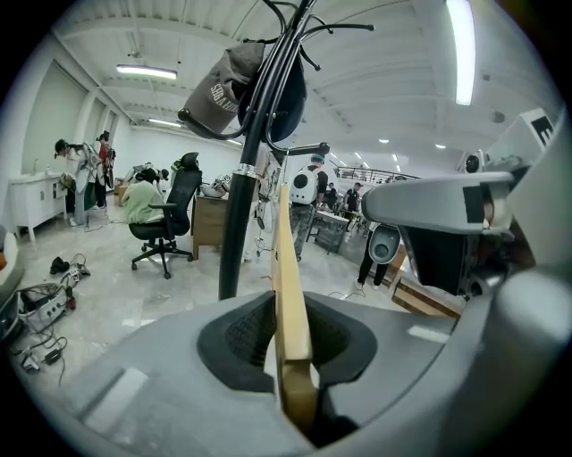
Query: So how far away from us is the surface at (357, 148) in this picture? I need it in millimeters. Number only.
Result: 3217
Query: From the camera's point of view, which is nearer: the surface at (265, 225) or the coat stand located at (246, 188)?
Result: coat stand located at (246, 188)
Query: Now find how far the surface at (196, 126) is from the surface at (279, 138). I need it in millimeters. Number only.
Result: 168
